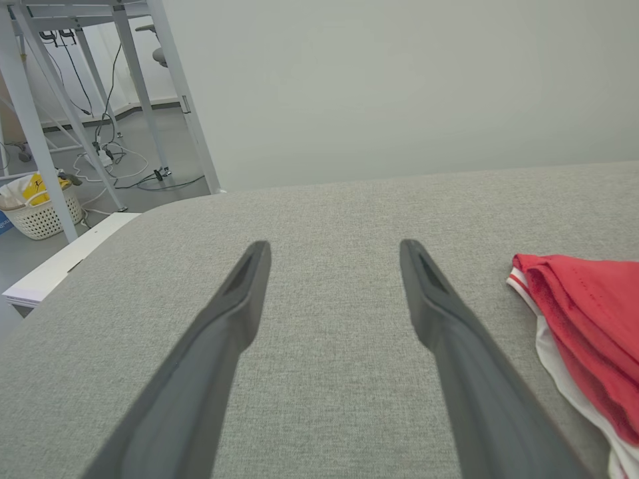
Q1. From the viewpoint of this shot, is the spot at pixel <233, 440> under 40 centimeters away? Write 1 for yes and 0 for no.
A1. 1

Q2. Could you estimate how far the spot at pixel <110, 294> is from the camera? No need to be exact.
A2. 32 centimeters

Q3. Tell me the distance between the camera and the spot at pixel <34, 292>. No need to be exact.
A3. 67 centimeters

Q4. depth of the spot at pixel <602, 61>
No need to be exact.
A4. 51 centimeters

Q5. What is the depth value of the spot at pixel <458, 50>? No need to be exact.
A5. 53 centimeters

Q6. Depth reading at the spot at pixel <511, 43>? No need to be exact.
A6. 51 centimeters

